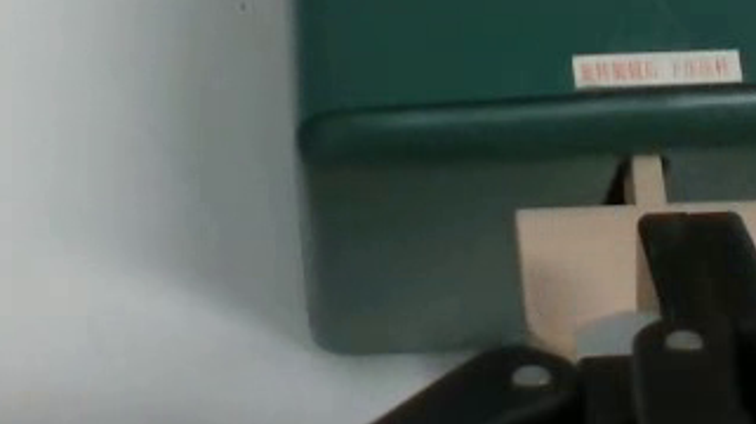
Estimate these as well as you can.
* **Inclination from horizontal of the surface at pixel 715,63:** 1 deg
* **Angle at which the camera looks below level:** 70 deg
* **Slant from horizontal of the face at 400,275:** 89 deg
